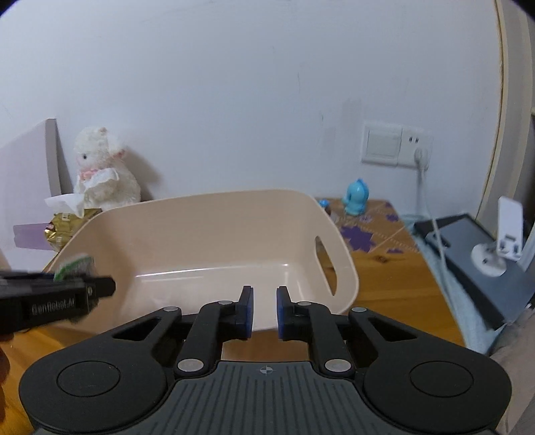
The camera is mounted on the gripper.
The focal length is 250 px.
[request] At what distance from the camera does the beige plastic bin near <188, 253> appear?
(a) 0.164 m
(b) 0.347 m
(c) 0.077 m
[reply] b
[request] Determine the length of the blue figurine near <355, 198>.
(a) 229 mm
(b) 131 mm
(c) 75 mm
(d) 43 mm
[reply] c
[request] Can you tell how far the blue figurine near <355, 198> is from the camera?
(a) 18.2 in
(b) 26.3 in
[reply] a
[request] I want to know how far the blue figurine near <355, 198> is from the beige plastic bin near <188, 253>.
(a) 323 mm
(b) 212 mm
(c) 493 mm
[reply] a
